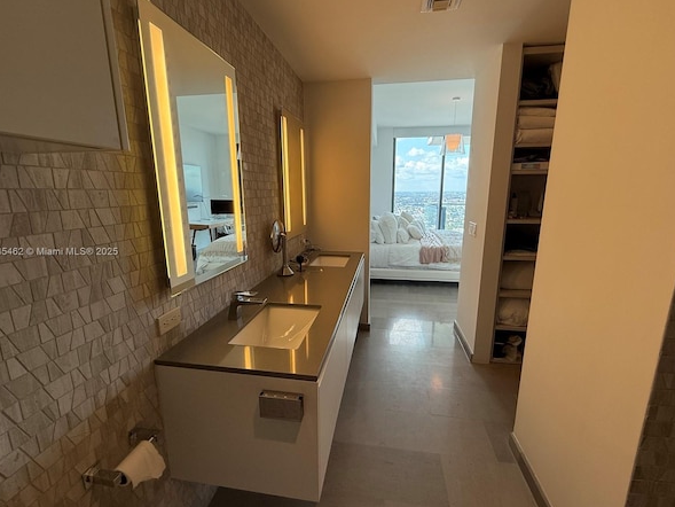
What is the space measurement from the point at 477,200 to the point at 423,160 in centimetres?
457

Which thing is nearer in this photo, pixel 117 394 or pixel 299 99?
pixel 117 394

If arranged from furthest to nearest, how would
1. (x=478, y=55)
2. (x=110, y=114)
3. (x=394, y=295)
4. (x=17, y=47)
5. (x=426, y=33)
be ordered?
(x=394, y=295) → (x=478, y=55) → (x=426, y=33) → (x=110, y=114) → (x=17, y=47)

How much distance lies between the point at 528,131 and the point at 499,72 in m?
0.50

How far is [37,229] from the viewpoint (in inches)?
29.8

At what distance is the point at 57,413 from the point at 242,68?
1780mm

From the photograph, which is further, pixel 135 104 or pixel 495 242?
pixel 495 242

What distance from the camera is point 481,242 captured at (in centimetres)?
267

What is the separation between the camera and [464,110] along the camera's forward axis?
536 centimetres

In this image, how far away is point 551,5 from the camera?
70.3 inches

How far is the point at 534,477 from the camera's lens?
5.28 feet

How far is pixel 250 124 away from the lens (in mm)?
1884

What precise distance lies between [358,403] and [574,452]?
1330 mm

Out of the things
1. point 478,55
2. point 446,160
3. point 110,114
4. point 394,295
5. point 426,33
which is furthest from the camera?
point 446,160

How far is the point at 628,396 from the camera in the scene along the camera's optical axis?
1035mm

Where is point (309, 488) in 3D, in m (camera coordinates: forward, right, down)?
(1.16, -0.10, 0.87)

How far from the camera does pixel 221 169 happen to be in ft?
4.98

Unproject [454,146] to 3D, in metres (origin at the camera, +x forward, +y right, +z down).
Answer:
(4.88, 1.84, -1.69)

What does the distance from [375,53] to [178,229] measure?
6.77 ft

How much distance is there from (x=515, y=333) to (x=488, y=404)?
35.2 inches

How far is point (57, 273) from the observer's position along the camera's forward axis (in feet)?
2.65

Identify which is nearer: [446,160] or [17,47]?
[17,47]

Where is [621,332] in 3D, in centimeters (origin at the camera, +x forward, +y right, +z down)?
(107, 97, 27)
